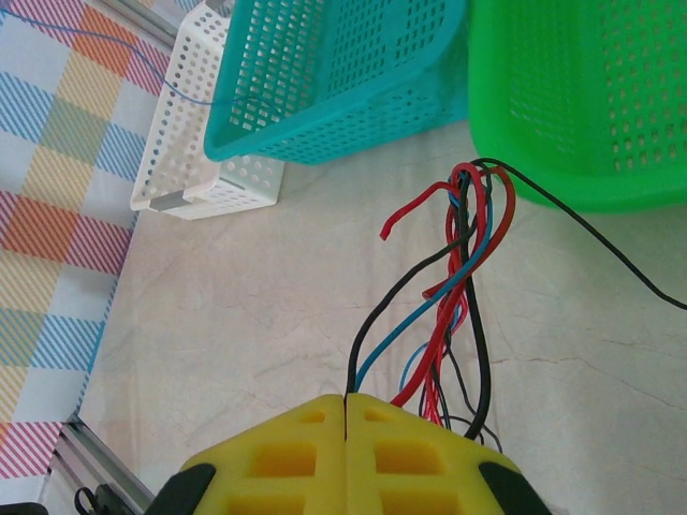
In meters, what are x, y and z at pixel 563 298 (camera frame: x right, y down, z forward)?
(0.136, 0.024, 0.253)

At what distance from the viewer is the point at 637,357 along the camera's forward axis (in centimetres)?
22.2

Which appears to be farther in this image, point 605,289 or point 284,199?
point 284,199

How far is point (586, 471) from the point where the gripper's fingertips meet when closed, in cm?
20.1

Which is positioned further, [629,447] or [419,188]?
[419,188]

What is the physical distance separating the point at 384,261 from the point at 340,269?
0.157 feet

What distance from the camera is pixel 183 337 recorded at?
530 mm

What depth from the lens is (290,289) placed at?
419 mm

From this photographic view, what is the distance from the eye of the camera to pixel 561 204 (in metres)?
0.18

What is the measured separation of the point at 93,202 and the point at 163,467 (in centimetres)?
48.0

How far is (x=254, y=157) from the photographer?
441 mm

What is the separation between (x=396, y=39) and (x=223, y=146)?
19.7 cm

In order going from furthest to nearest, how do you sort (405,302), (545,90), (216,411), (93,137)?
(93,137), (216,411), (405,302), (545,90)

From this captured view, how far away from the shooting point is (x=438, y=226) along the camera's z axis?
1.065 feet

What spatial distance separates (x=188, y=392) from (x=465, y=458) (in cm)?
48.5

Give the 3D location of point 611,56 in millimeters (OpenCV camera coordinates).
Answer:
(174, -130, 267)

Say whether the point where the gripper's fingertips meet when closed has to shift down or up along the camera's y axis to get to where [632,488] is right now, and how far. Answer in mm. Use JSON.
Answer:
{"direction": "down", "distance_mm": 80}

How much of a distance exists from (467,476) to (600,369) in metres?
0.21

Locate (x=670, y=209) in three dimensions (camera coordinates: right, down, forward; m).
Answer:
(0.182, -0.027, 0.229)

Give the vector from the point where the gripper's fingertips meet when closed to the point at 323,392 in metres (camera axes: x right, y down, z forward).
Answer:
(-0.014, 0.077, 0.263)

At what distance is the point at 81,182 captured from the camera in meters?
0.72

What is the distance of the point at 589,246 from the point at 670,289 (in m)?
0.05

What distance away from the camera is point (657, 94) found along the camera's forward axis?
0.800 ft

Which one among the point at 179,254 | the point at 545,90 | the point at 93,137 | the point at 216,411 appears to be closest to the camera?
the point at 545,90

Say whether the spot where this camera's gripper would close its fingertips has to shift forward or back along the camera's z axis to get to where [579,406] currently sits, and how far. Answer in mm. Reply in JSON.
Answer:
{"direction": "forward", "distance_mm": 140}

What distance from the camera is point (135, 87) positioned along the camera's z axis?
2.562 ft

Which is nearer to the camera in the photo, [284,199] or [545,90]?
[545,90]
